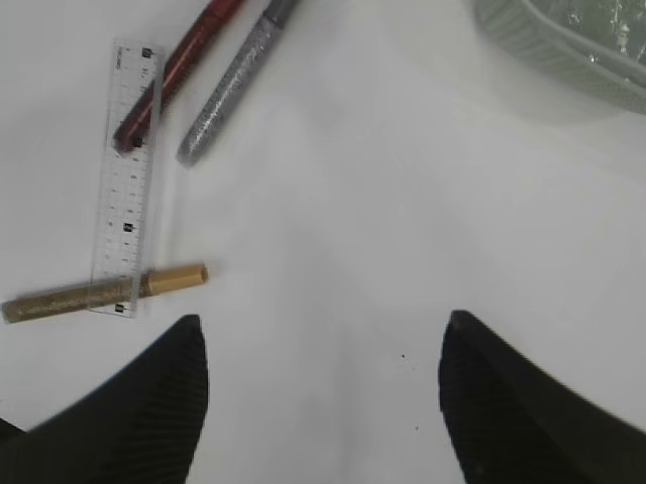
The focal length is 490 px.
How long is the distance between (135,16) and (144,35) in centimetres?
1.2

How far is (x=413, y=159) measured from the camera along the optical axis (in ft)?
0.995

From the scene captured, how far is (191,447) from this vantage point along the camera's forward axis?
0.107 meters

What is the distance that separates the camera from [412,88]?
0.298m

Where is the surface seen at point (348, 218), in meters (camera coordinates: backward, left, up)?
(-0.308, -0.015, 0.003)

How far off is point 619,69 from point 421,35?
0.386 ft

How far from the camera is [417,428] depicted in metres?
0.325

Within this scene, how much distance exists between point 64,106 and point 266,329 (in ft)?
0.605

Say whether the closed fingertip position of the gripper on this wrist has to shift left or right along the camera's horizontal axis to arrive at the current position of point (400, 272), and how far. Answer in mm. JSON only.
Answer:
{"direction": "right", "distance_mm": 48}

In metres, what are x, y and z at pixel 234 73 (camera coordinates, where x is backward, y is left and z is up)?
(-0.286, 0.052, 0.087)

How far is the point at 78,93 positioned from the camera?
30.0cm

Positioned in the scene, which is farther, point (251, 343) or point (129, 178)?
point (251, 343)

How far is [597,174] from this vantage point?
0.303 metres

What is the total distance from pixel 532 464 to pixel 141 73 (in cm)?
27.9

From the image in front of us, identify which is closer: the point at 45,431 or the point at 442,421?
the point at 45,431

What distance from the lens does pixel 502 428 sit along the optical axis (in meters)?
0.085

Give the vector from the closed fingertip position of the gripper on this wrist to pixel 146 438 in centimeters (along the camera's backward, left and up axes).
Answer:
(3.8, 2.9, -1.0)

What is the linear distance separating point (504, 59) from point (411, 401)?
0.723ft

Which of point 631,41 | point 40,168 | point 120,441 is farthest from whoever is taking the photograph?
point 40,168

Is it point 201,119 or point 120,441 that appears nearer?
point 120,441

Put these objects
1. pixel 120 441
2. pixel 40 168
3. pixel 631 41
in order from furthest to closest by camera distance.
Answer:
pixel 40 168 → pixel 631 41 → pixel 120 441

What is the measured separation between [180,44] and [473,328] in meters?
0.244

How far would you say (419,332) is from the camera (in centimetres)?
31.7

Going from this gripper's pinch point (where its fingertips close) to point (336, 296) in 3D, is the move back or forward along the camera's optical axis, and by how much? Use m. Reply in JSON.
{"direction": "forward", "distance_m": 0.194}

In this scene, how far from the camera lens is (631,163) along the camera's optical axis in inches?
11.86

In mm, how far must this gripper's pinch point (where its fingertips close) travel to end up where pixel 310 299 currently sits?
196

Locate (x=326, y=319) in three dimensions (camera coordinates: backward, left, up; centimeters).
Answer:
(-31.7, -0.1, -6.1)
